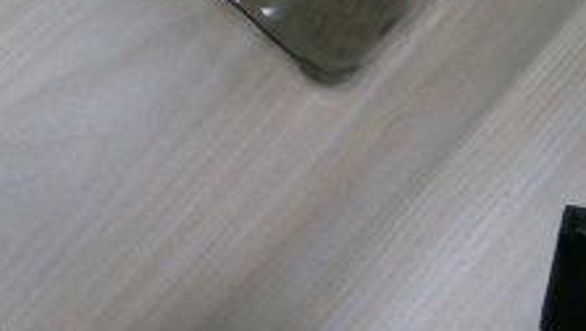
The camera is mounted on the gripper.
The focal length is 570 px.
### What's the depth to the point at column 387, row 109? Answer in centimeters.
18.0 centimeters

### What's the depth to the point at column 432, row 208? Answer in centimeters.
17.3 centimeters

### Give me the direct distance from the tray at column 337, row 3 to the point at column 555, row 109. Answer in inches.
3.5 inches

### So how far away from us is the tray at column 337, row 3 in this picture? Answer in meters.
0.145 meters

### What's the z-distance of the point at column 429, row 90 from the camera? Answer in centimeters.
18.5 centimeters

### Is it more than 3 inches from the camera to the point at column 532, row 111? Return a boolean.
True

